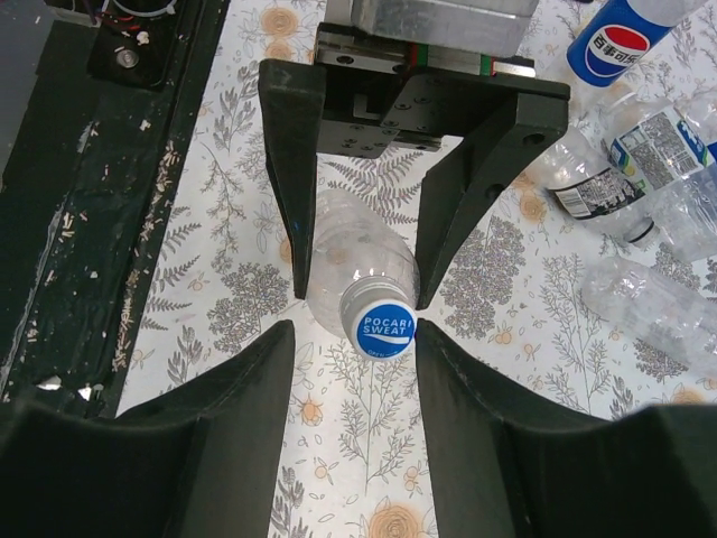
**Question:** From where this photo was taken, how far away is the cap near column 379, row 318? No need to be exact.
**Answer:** The camera sees the cap near column 379, row 318 at a depth of 18 centimeters.

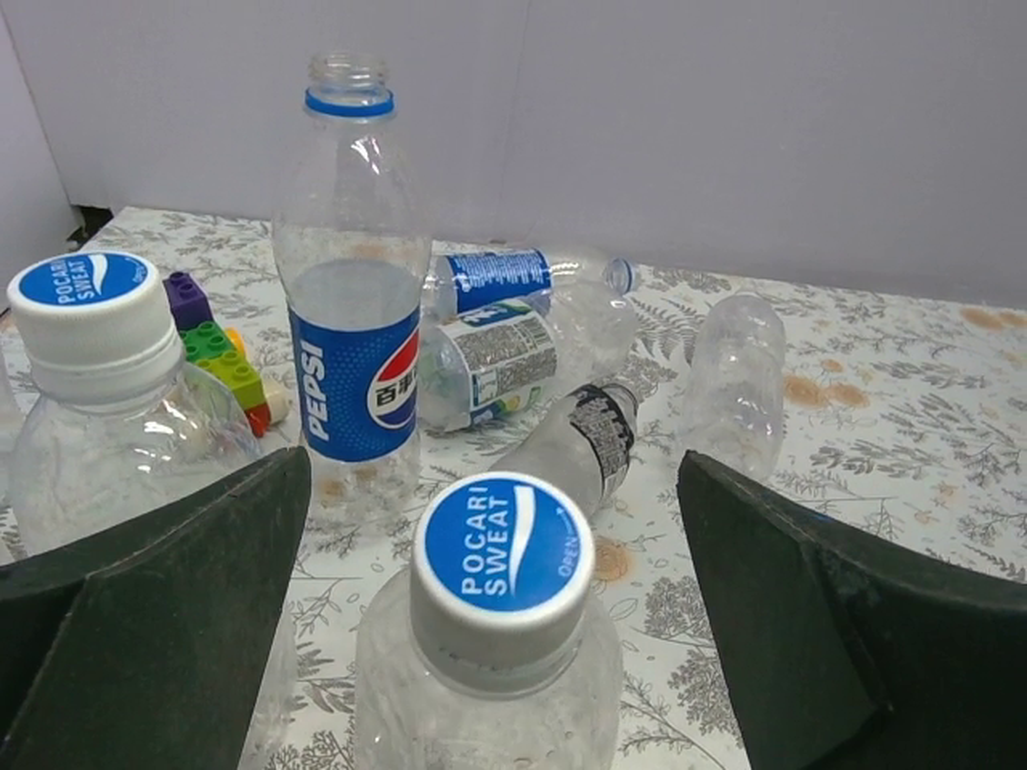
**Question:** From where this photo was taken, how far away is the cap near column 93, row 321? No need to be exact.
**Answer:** The camera sees the cap near column 93, row 321 at a depth of 13 centimeters.

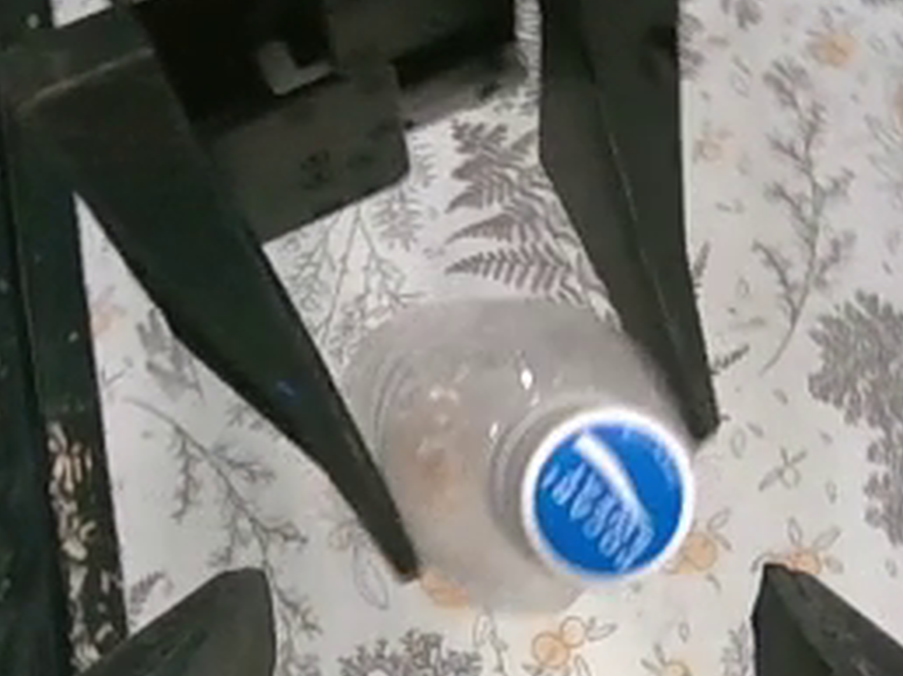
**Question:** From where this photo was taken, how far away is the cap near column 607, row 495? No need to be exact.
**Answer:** The camera sees the cap near column 607, row 495 at a depth of 22 centimeters.

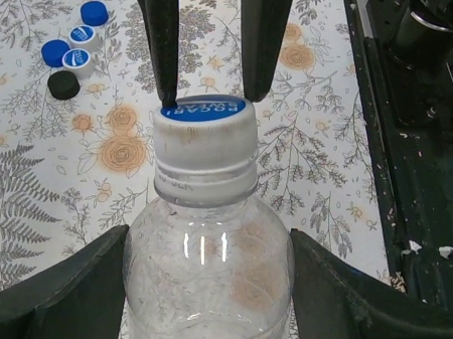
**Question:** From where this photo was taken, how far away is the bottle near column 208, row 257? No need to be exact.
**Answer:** The camera sees the bottle near column 208, row 257 at a depth of 12 centimeters.

